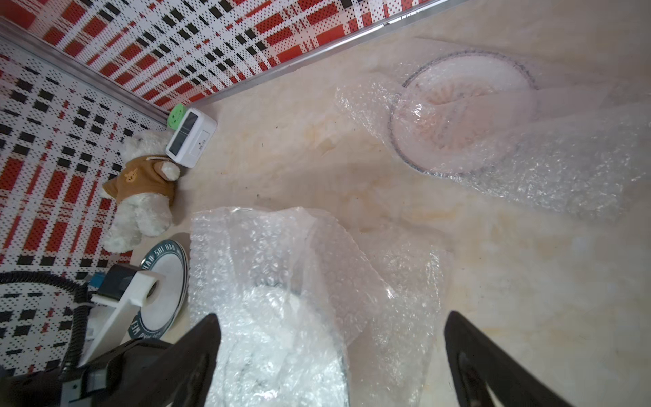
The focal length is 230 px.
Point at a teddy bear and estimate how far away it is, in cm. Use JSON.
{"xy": [141, 190], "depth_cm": 55.8}
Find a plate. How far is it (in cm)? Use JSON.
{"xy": [165, 259], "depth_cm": 53.9}
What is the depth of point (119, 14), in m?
0.494
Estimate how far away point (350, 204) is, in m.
0.363
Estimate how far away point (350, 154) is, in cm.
39.0
